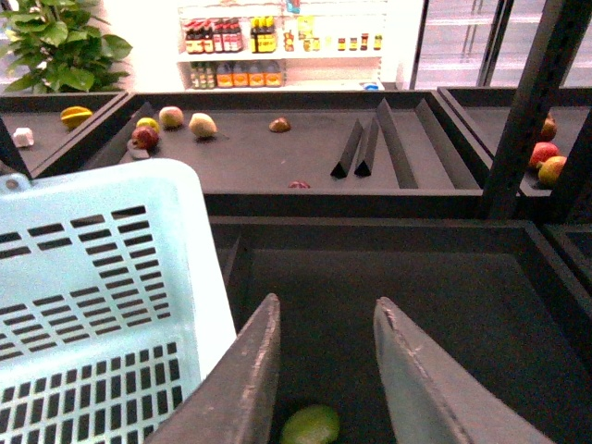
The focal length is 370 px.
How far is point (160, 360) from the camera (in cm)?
37.2
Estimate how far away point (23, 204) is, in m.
0.26
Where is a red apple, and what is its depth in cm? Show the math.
Location: (144, 136)
Opposite edges: (131, 137), (158, 137)
Size in the image = 158 − 131 = 27 px
Actual size ≈ 7.9 cm
Depth = focal length × actual size ÷ size in the image = 370 × 7.9 ÷ 27 = 108.3 cm
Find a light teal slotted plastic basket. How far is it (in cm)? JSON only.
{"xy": [116, 319], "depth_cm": 36.7}
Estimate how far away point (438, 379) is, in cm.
6.7
